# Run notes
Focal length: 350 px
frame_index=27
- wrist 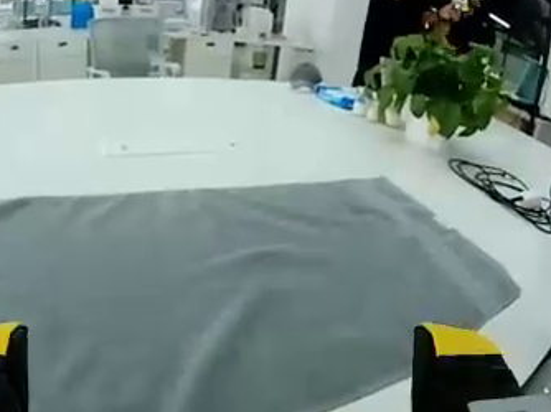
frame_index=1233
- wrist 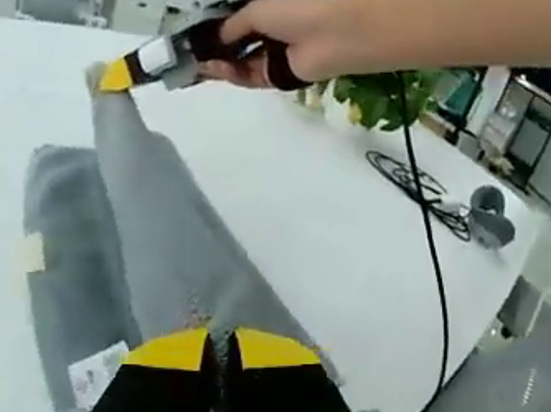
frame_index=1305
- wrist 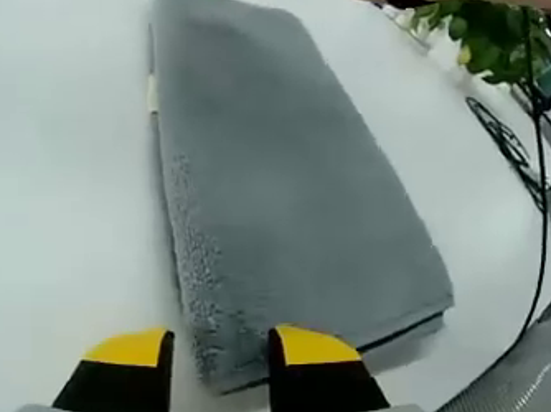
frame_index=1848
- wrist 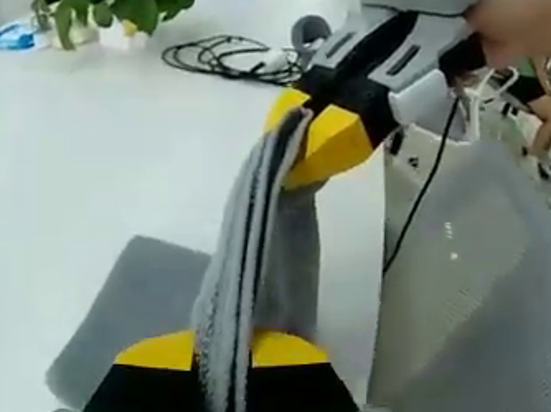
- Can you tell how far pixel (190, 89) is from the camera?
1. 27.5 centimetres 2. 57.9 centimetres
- 2.
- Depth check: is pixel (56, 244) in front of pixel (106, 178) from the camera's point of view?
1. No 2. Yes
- 2.
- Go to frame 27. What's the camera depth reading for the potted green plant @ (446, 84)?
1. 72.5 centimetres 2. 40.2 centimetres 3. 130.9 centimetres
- 1.
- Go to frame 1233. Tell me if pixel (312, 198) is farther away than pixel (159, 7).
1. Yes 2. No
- 2.
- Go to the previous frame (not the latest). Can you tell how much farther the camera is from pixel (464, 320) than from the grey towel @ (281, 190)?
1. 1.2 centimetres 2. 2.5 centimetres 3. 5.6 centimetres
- 3.
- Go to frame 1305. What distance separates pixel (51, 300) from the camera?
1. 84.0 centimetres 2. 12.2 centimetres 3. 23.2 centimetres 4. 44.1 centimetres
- 2.
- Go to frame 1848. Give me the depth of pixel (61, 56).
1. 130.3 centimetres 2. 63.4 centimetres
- 2.
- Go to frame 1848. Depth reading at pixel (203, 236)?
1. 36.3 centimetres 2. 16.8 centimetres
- 1.
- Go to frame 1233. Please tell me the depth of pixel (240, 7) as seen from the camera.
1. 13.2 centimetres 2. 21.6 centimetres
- 2.
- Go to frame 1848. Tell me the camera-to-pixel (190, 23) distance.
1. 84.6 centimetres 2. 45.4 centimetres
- 1.
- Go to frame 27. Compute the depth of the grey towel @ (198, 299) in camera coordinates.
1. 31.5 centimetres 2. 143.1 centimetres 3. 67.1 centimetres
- 1.
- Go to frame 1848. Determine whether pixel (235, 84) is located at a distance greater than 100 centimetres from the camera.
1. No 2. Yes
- 1.
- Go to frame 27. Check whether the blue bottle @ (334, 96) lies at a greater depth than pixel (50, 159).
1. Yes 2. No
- 1.
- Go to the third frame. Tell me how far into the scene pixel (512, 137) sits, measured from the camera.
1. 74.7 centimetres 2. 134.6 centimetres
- 1.
